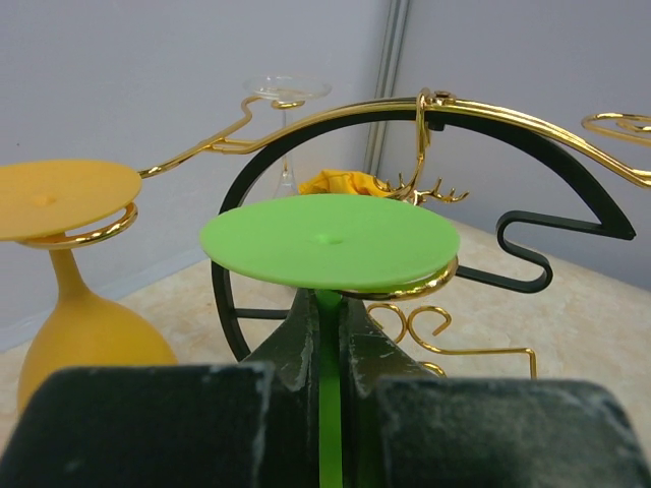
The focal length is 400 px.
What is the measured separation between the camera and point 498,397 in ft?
0.11

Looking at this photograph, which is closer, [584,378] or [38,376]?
[38,376]

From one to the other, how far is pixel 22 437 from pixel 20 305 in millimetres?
493

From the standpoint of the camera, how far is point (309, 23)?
1.988ft

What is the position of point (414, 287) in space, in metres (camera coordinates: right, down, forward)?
(0.021, 0.011, 0.099)

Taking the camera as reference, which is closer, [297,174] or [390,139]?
[297,174]

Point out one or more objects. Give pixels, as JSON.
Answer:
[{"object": "clear glass", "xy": [285, 94]}]

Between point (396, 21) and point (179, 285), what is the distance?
24.73 inches

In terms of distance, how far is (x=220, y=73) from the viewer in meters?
0.51

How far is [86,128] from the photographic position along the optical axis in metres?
0.41

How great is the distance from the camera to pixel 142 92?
43.8cm

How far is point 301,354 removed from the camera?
8.5cm

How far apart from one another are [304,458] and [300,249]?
5.5 cm

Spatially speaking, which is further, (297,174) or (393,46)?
(393,46)

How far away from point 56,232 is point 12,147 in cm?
31.6

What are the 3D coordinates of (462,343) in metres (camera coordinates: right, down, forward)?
(0.159, 0.119, 0.478)

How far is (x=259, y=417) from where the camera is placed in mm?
34

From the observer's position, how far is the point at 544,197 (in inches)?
28.58
